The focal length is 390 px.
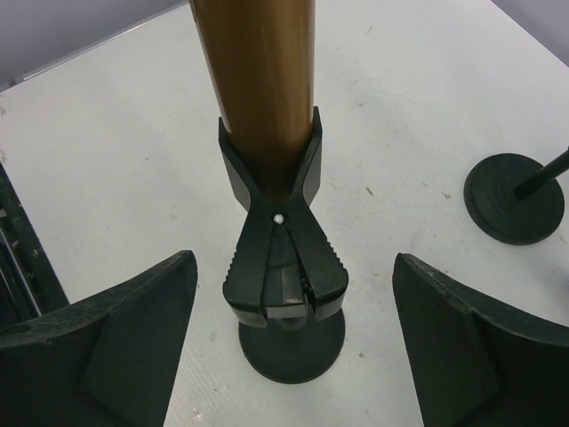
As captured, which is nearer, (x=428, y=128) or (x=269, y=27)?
(x=269, y=27)

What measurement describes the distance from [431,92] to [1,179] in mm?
559

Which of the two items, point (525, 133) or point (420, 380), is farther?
point (525, 133)

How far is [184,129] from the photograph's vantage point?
498 millimetres

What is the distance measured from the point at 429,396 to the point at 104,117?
1.692 feet

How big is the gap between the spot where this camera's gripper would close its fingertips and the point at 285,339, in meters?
0.27

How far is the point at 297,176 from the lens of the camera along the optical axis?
144mm

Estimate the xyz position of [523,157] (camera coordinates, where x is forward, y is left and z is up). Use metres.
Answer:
(0.454, -0.291, 0.069)

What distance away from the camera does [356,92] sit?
1.681ft

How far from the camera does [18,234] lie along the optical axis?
1.502ft

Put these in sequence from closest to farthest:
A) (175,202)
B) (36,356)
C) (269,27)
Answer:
(36,356) < (269,27) < (175,202)

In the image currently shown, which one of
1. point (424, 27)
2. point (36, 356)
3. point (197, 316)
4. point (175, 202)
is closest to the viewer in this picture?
point (36, 356)

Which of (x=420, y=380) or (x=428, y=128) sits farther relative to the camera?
(x=428, y=128)

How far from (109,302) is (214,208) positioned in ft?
1.20

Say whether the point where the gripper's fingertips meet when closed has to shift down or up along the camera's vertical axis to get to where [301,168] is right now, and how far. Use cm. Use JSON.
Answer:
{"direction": "up", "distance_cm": 3.5}

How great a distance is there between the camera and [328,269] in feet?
0.39

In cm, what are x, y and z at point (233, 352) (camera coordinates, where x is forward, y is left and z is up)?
(40.0, 5.2, -14.3)

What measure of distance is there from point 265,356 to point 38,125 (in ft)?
1.34

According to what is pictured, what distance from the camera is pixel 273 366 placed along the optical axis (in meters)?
0.39

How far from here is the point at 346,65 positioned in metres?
0.53

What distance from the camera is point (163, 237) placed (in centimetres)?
44.7

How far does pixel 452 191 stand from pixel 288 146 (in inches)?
14.97

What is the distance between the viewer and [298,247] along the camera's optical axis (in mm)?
124

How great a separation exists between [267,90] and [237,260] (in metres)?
0.05

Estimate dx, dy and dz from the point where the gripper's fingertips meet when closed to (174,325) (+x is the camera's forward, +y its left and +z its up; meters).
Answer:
(-0.024, 0.039, -0.018)

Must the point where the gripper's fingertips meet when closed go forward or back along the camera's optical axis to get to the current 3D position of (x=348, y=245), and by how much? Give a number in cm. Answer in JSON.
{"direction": "forward", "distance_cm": 28.8}

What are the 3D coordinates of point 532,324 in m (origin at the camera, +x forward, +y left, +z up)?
(0.078, -0.052, -0.023)
